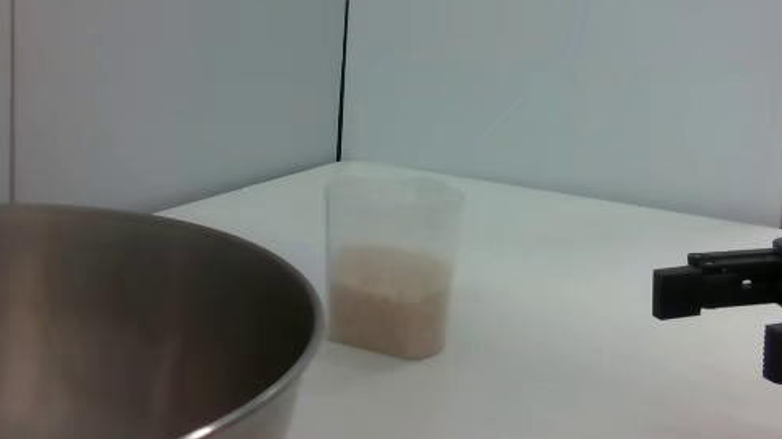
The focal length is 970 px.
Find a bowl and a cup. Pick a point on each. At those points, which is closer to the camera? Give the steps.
Bowl: pixel (34, 356), depth ≈ 36.8 cm
Cup: pixel (395, 228), depth ≈ 45.9 cm
Depths: 36.8 < 45.9
Closer: bowl
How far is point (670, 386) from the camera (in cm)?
46.0
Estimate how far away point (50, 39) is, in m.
0.625
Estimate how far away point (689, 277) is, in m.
0.379
